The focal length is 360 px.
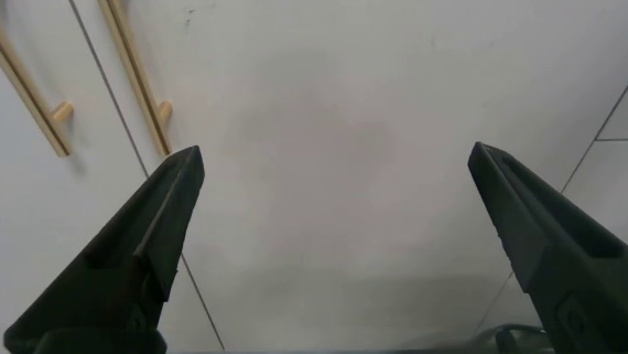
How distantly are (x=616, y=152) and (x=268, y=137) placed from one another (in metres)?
0.304

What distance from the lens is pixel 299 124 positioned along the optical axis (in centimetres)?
28.2

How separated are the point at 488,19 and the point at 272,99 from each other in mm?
155

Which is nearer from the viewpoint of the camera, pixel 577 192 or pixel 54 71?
pixel 54 71

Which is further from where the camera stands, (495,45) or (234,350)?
(234,350)

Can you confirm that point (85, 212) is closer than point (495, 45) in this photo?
No

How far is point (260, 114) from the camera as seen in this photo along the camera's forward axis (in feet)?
0.902

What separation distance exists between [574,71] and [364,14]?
0.530 ft

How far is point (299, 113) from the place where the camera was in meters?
0.275

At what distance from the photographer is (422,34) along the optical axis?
0.770ft

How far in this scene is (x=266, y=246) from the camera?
15.53 inches

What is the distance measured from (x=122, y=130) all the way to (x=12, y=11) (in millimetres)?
99

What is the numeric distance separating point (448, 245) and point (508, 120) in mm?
166

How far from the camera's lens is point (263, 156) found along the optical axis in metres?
0.304

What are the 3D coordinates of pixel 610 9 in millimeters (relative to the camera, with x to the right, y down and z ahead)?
(191, -108, 227)

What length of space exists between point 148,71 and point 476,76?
233mm

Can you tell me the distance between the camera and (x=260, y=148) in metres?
0.298

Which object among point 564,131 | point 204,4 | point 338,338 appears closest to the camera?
point 204,4

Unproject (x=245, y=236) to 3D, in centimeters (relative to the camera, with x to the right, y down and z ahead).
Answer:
(-7.3, 6.3, 38.1)

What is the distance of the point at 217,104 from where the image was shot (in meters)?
0.268

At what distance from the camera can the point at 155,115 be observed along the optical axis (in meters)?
0.261

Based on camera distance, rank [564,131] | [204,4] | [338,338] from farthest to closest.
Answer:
[338,338] > [564,131] > [204,4]

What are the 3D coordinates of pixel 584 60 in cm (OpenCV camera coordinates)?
(19.1, -8.3, 25.0)
